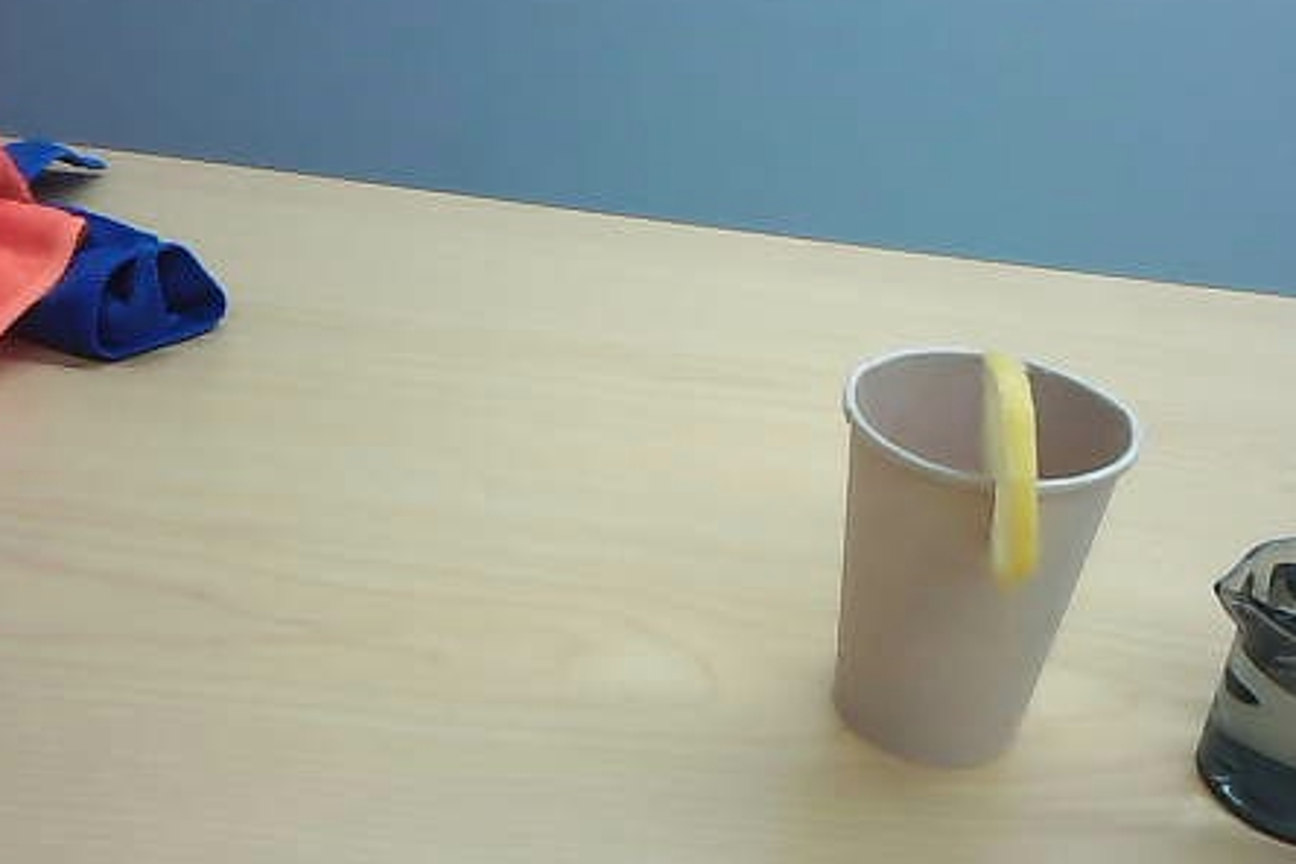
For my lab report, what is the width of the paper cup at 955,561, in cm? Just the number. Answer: 5.8
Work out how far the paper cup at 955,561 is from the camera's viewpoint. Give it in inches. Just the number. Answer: 12.0
